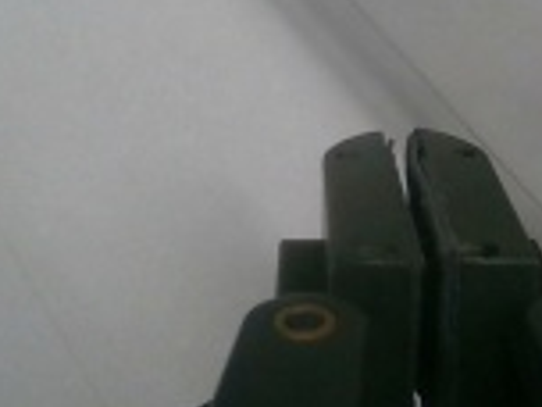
I want to know how far the surface at (418,112) is from the camera.
16.6 cm.
Under 20 cm from the camera, the surface at (540,176)?
Yes.
Based on this photo, what's the distance between the surface at (172,387) and the surface at (418,112)?
7.6 cm.
Guess how far the surface at (172,387) is from the lens.
15.1 cm.
